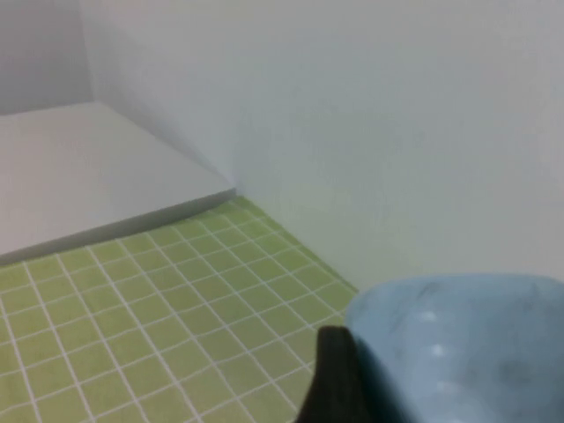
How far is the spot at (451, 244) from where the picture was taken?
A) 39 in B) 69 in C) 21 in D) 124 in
C) 21 in
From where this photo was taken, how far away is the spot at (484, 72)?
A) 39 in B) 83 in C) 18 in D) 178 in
C) 18 in
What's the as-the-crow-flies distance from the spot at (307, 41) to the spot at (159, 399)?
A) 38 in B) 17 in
B) 17 in
